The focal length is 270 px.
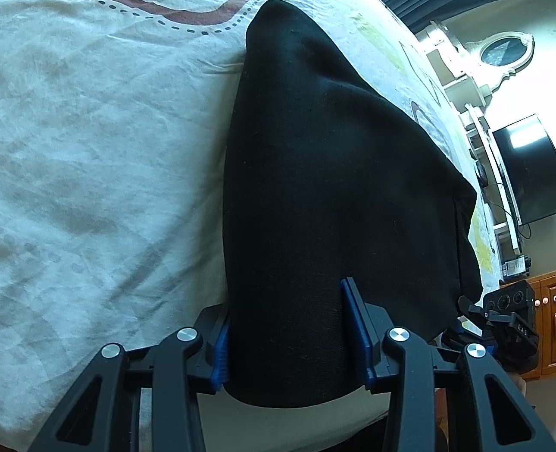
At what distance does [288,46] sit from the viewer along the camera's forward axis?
13.8 centimetres

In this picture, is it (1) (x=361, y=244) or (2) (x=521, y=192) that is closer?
(1) (x=361, y=244)

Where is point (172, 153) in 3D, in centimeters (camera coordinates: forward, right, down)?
(11.9, -5.2, -3.5)

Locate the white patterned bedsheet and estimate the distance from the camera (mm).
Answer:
(79, 146), 90 mm

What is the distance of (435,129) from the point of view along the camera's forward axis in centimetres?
48.7

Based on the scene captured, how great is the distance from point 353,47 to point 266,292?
39.1 cm

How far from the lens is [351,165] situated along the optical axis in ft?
0.456

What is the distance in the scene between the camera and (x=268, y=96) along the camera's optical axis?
0.121m

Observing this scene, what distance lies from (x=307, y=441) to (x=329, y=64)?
25.0cm

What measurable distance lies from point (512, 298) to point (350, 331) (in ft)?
1.109

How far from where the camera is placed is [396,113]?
0.604ft

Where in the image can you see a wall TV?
(532, 172)

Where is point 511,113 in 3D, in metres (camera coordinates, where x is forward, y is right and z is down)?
(1.511, 2.074, -0.996)

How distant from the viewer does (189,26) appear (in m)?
0.145

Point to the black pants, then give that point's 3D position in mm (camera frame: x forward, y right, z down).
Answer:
[320,180], at (120, 19, -21)

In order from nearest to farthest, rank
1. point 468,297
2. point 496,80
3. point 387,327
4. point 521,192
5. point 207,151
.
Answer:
point 387,327
point 207,151
point 468,297
point 521,192
point 496,80

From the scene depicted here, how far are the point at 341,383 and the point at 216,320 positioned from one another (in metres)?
0.056

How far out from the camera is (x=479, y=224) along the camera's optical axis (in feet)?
1.838

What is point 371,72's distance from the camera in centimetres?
33.3

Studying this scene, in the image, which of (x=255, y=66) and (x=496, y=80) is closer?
(x=255, y=66)
